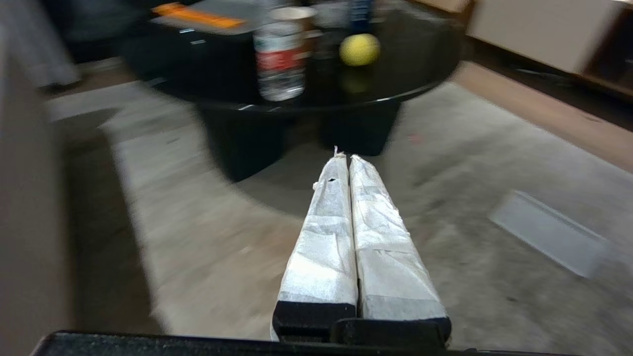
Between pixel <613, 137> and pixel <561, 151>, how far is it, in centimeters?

30.0 centimeters.

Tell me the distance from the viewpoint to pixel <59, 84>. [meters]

1.470 meters.

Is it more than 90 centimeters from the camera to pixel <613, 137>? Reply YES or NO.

YES.

